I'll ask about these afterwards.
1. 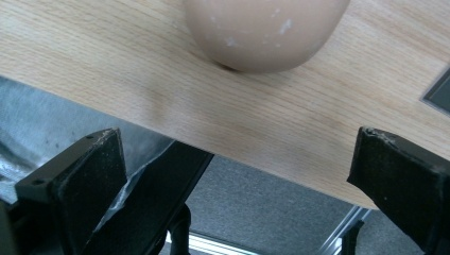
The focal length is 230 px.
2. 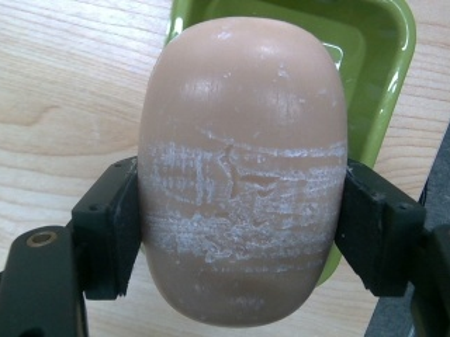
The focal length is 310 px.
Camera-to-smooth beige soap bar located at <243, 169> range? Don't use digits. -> seventy millimetres
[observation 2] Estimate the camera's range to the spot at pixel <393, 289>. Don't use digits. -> seventy-three millimetres
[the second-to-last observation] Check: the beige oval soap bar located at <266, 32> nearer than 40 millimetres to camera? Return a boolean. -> false
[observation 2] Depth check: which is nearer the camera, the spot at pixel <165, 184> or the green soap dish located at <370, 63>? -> the spot at pixel <165, 184>
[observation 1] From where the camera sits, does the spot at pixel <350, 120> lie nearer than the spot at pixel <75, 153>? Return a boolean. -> false
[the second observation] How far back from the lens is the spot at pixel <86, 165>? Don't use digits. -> one hundred fifty-seven millimetres
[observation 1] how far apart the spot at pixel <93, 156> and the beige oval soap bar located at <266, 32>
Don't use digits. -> sixty-five millimetres
